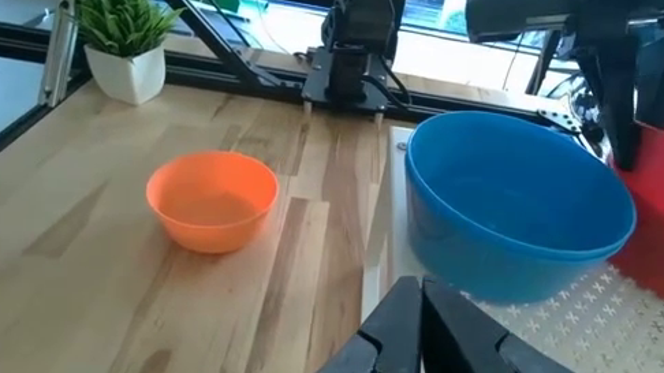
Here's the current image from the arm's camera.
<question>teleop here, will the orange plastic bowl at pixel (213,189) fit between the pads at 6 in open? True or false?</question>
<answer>true</answer>
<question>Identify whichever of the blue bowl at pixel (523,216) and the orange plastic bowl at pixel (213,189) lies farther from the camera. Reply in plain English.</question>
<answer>Comparing the orange plastic bowl at pixel (213,189) and the blue bowl at pixel (523,216), the more distant object is the orange plastic bowl.</answer>
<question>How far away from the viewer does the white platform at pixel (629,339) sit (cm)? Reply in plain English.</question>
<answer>The white platform at pixel (629,339) lies at roughly 22.0 cm from the camera.</answer>
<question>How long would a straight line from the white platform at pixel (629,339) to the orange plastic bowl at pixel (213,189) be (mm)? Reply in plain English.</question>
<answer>Going straight from the white platform at pixel (629,339) to the orange plastic bowl at pixel (213,189) covers 393 mm.</answer>
